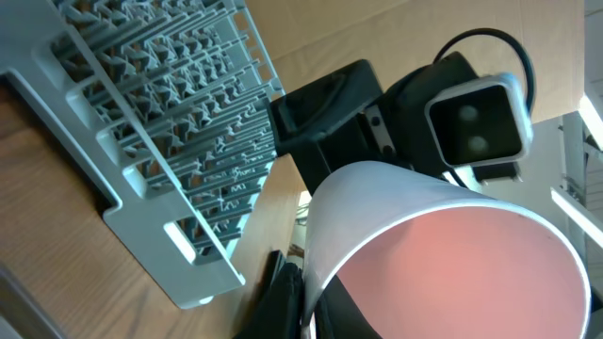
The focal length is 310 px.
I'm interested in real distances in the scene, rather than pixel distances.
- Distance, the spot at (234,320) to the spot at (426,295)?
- Roughly 42.7 centimetres in a straight line.
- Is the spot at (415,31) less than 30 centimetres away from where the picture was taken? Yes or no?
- no
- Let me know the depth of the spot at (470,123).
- Maybe 16.0 centimetres.
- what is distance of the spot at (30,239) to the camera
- Its depth is about 25.7 centimetres.
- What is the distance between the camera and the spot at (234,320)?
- About 47.4 centimetres.
